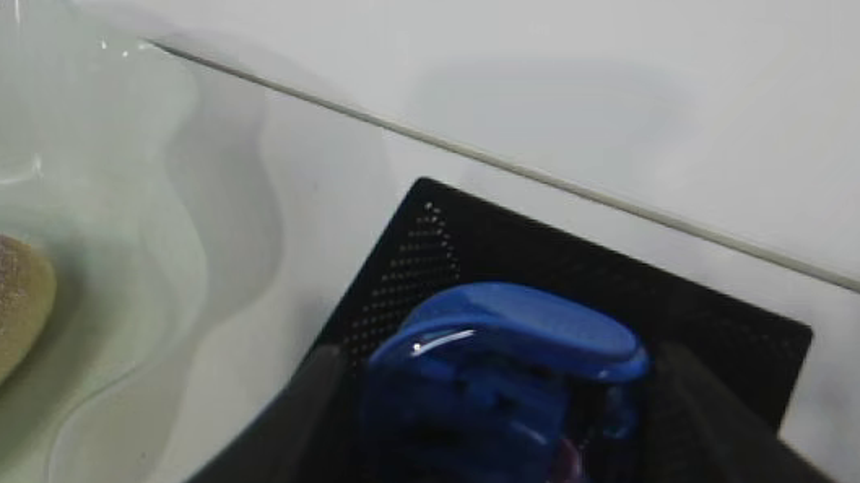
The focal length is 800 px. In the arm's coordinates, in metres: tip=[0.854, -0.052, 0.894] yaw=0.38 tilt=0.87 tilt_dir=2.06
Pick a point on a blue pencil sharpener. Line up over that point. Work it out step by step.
Blue pencil sharpener: pixel (501, 409)
Where the gripper would land: (494, 367)
Error right in the picture: about 0.002 m
Error up in the picture: about -0.008 m
Picture right, in the arm's axes = (cos(yaw), sin(yaw)) = (cos(0.38), sin(0.38)) = (0.929, 0.371)
Picture up, in the arm's axes = (-sin(yaw), cos(yaw)) = (-0.371, 0.929)
Move = error right * picture right + error up * picture up = 0.002 * (0.929, 0.371) + (-0.008) * (-0.371, 0.929) = (0.005, -0.007) m
Target = tip + move = (0.854, -0.052) + (0.005, -0.007) = (0.859, -0.059) m
Length of the move = sqrt(0.005^2 + (-0.007)^2) = 0.009 m
Lined up to begin with (within 0.02 m)? 0.009 < 0.02, so yes
